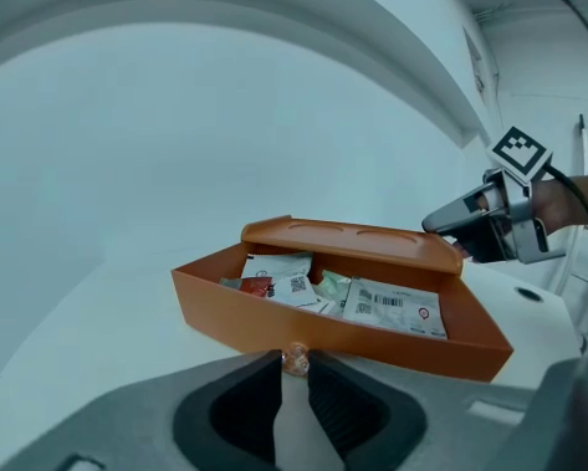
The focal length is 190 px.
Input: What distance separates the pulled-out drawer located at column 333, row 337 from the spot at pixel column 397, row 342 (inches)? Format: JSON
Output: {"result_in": 1.5}
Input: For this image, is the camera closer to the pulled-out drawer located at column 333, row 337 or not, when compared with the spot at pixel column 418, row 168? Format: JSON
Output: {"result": true}
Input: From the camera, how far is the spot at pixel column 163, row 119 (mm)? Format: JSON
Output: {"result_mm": 328}
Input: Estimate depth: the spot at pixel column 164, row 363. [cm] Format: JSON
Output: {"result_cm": 12.4}
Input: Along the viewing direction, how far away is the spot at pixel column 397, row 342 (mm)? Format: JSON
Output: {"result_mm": 88}
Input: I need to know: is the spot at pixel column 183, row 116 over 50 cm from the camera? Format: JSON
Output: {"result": false}
